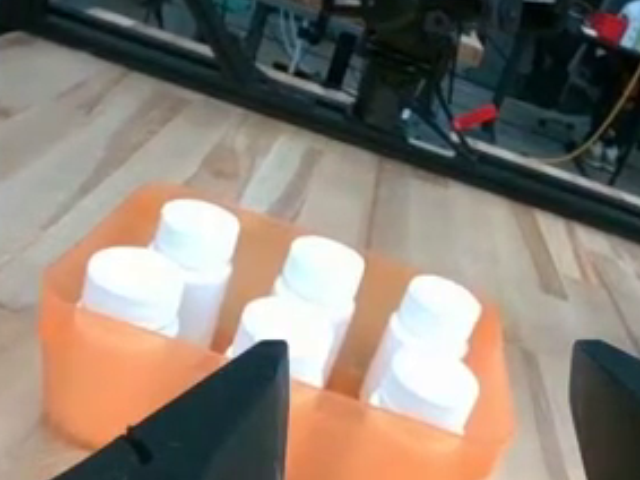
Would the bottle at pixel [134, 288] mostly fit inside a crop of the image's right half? no
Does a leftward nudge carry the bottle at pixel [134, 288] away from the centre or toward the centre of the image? away from the centre
